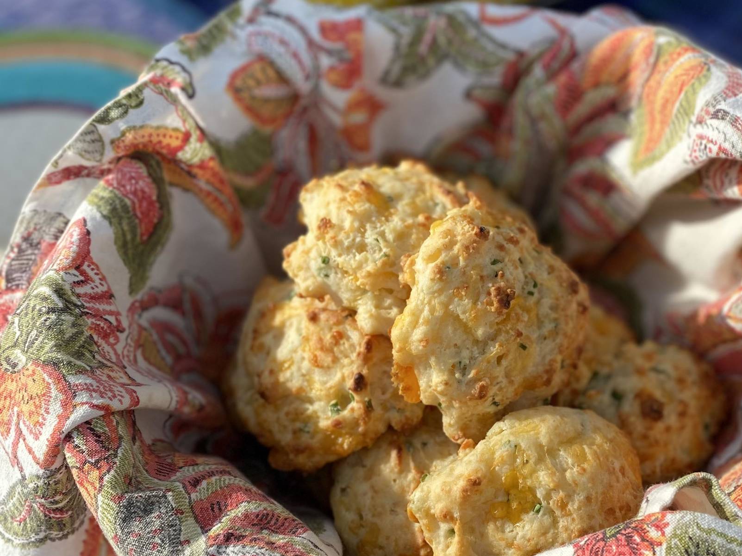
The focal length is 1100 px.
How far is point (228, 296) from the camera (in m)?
0.425
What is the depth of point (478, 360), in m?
0.336
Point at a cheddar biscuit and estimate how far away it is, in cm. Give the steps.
Pixel: (486, 321)
Edge pixels: (464, 438), (505, 215)
Span in the image = sqrt((505 - 464)**2 + (438 - 215)**2) = 227 px
Real span ~ 7.0 cm
Depth = focal length * real span / span in the image = 1100 * 7.0 / 227 = 33.9 cm
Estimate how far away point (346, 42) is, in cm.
42.8
